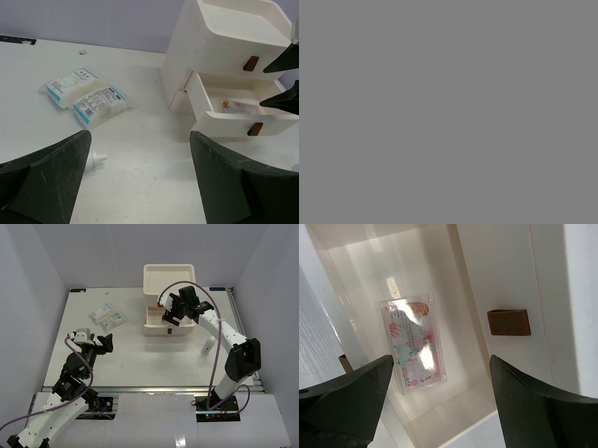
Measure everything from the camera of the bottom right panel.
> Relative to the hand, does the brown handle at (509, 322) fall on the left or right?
right
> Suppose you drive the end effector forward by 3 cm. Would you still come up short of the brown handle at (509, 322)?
Nope.
